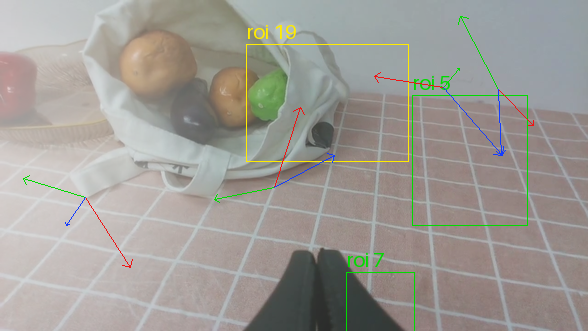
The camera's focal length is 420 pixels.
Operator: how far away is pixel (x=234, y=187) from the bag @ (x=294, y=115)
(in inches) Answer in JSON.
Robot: {"estimate_in": 3.6}
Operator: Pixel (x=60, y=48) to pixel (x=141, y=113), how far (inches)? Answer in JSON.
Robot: {"estimate_in": 8.3}
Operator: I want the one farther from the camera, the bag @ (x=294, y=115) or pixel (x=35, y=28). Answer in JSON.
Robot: {"estimate": "pixel (x=35, y=28)"}
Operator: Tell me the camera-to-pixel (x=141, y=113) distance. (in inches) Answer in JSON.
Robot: {"estimate_in": 15.7}
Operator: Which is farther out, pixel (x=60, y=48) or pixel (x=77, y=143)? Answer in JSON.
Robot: {"estimate": "pixel (x=60, y=48)"}
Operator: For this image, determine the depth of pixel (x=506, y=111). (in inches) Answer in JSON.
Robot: {"estimate_in": 22.0}
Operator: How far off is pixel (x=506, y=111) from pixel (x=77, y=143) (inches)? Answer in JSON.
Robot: {"estimate_in": 20.9}
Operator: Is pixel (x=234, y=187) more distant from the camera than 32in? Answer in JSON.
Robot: {"estimate": false}
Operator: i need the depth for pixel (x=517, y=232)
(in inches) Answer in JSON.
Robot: {"estimate_in": 14.7}
